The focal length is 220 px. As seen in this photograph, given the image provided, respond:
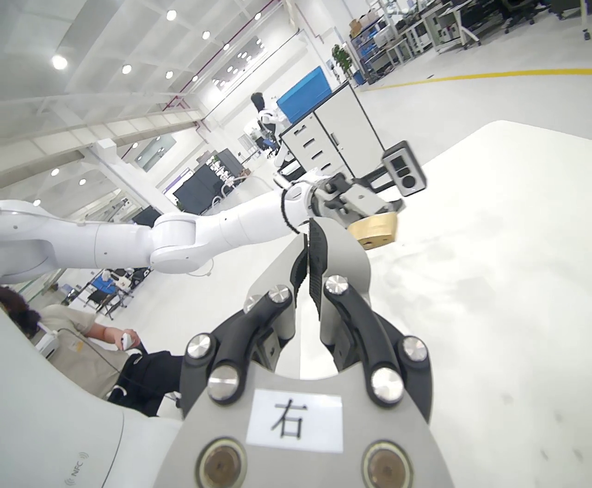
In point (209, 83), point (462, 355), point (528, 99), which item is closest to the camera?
point (462, 355)

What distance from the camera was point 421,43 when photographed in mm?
4725

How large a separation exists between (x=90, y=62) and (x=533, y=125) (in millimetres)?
5723

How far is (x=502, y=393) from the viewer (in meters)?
0.198

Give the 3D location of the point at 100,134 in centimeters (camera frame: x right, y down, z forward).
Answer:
(-408.6, -202.5, 410.9)

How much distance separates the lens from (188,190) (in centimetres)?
496.4

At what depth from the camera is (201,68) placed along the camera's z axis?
18.342 feet

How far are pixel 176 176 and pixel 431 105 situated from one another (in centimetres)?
600.8

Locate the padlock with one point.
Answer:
[375, 228]

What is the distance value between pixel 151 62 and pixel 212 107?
6.001ft

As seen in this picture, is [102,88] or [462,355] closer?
[462,355]

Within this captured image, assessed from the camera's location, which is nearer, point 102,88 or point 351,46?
point 102,88

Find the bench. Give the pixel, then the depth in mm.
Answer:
(485,277), 287 mm

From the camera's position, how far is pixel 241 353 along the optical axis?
6.2cm

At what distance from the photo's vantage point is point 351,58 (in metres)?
5.418

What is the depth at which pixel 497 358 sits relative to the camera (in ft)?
0.722

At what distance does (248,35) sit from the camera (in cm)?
539.0

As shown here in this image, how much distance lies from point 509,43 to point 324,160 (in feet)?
9.897

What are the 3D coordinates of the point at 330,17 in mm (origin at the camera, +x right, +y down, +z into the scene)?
(735, -5210, 4938)
